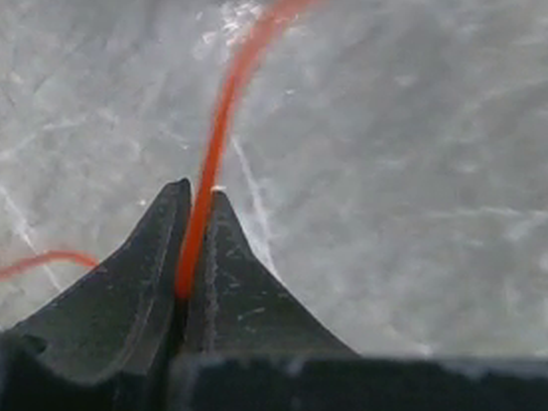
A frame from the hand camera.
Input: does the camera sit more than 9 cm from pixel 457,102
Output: Yes.
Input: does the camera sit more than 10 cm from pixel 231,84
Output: Yes.
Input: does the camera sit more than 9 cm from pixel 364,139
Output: Yes.
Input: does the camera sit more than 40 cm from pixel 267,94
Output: No.
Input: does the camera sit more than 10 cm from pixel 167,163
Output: Yes.
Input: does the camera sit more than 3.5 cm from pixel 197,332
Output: Yes.
